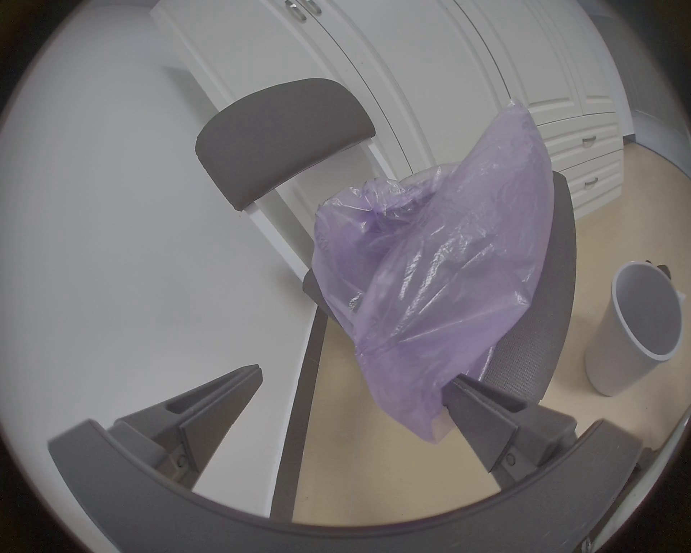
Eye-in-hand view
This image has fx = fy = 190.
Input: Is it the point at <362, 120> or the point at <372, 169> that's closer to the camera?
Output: the point at <362, 120>
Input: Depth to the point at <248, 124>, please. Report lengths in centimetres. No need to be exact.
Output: 26cm
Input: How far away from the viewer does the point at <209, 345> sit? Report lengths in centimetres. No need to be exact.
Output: 40cm
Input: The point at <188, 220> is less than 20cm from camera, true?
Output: no
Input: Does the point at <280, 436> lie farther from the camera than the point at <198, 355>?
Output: yes
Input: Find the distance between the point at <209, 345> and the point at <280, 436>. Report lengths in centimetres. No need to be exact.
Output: 35cm
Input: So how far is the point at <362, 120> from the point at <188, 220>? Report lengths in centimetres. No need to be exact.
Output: 57cm
